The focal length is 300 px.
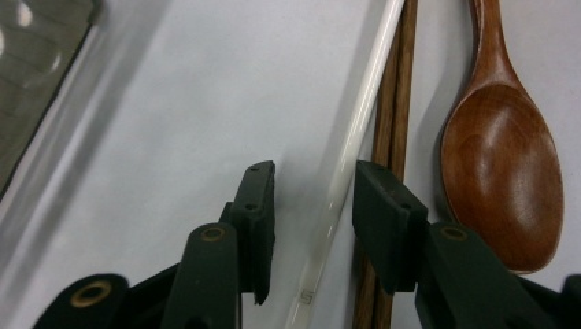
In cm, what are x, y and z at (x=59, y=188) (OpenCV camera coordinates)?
(-9.4, 1.0, 12.0)

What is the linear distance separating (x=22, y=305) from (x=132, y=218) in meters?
0.056

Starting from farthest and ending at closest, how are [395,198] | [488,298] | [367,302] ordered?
[367,302] > [395,198] > [488,298]

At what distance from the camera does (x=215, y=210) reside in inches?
4.69

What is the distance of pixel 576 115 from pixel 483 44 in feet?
0.166

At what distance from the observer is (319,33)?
4.68 inches

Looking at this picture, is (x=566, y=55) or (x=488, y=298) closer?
(x=488, y=298)

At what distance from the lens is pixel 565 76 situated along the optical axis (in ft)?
0.383

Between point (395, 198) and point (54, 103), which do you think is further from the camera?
point (54, 103)

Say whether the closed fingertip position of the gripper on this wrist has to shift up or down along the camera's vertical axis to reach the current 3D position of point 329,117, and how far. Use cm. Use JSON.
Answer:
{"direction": "up", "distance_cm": 2.6}

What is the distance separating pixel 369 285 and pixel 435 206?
0.133 feet

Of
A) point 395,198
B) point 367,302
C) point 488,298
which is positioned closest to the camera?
point 488,298

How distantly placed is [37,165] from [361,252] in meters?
0.135

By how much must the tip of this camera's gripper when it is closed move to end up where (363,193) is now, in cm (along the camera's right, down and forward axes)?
(1.2, 0.1, -2.5)

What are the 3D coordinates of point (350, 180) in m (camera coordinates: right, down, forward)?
(0.024, 0.006, 0.119)

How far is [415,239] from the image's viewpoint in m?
0.071

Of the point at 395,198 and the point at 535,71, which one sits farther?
the point at 535,71

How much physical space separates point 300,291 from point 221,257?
0.069 meters

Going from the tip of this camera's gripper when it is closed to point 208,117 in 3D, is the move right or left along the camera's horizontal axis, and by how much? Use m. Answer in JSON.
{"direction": "left", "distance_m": 0.042}

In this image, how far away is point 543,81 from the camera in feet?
0.383

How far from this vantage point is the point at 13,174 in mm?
113

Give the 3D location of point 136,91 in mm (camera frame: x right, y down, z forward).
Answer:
(-62, -30, 120)

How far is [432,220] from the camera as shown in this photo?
0.383 ft

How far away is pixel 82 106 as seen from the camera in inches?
4.72

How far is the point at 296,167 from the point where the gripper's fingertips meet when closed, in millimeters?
11

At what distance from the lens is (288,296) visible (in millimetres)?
118
